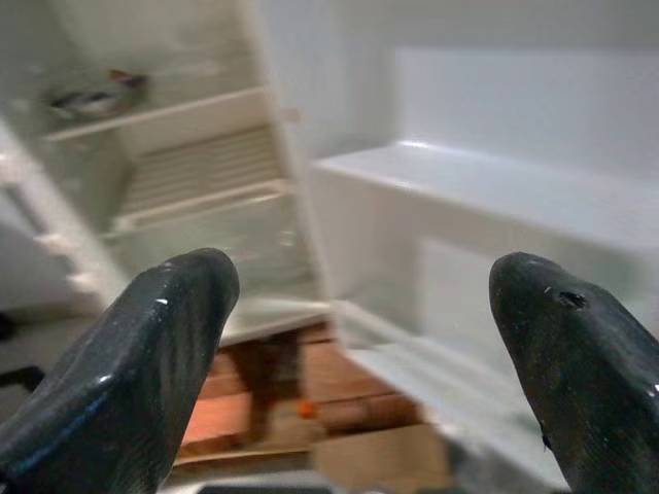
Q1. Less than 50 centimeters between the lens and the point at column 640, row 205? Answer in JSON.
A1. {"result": true}

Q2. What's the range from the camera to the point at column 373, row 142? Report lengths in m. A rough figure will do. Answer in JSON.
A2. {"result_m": 0.48}

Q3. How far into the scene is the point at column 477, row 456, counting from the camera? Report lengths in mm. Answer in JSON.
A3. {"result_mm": 824}

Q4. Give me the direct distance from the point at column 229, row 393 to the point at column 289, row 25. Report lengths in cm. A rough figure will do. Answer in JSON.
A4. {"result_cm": 76}

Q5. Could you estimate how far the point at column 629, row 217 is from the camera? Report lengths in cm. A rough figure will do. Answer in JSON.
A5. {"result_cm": 31}

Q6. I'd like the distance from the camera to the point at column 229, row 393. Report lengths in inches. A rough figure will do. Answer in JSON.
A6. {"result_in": 36}

